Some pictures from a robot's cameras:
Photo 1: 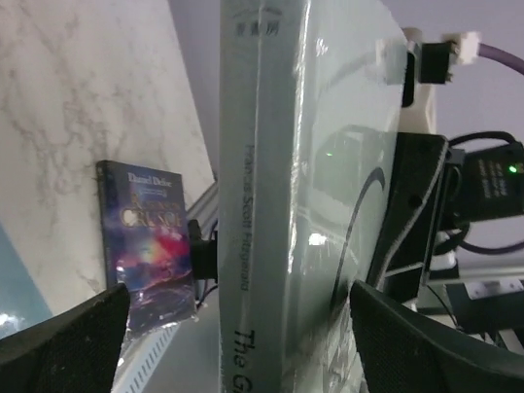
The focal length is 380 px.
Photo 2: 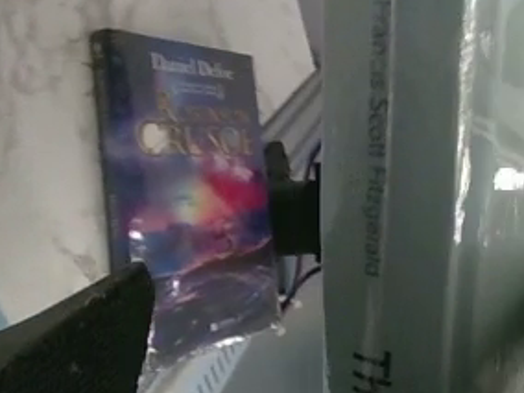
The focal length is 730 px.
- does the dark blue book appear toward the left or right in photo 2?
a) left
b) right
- a
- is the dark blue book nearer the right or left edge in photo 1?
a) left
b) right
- a
